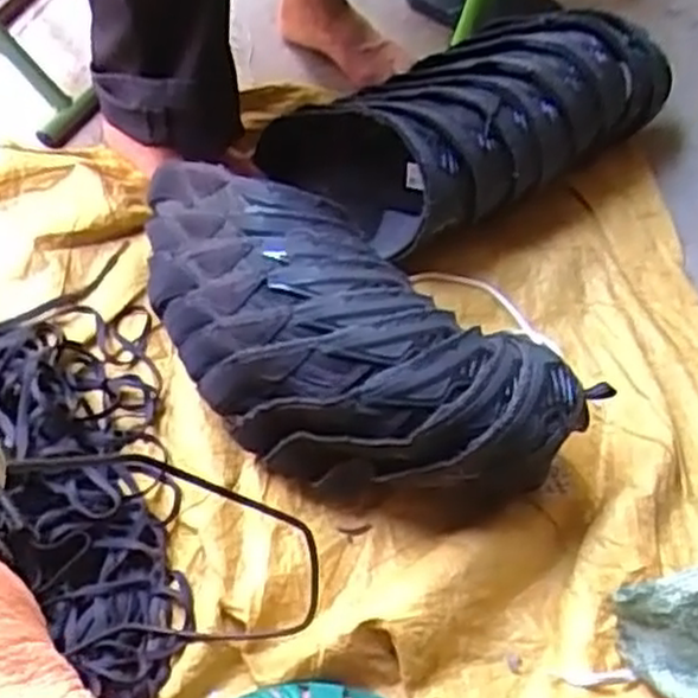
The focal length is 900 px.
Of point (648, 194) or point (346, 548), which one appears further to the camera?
point (648, 194)

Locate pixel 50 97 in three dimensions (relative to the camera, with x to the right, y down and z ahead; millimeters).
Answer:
(-327, -275, 994)

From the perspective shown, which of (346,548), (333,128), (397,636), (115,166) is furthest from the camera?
(115,166)

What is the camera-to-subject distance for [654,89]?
1.000 metres

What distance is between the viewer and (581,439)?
2.631ft

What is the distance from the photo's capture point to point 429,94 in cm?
88.4

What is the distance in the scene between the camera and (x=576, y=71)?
898 millimetres

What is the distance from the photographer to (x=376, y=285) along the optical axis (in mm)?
719

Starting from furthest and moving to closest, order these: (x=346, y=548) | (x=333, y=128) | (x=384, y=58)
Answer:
1. (x=384, y=58)
2. (x=333, y=128)
3. (x=346, y=548)

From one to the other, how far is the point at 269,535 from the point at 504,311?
333 millimetres

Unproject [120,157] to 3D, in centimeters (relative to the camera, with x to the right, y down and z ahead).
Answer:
(-24.4, -20.5, 96.6)

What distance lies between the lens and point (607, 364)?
2.888ft

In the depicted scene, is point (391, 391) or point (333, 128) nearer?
point (391, 391)

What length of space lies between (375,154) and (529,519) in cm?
38.5

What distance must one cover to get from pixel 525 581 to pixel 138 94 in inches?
22.62

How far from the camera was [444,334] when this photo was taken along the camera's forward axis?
0.698 meters

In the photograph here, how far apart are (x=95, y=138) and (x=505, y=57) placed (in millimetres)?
453

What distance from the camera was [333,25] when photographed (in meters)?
1.059

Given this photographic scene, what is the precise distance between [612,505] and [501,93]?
15.93 inches

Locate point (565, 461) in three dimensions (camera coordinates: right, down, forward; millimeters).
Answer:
(189, 98, 787)

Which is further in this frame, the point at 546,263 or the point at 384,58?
the point at 384,58

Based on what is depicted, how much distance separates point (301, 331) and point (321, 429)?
0.256ft

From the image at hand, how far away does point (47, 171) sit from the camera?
0.913m
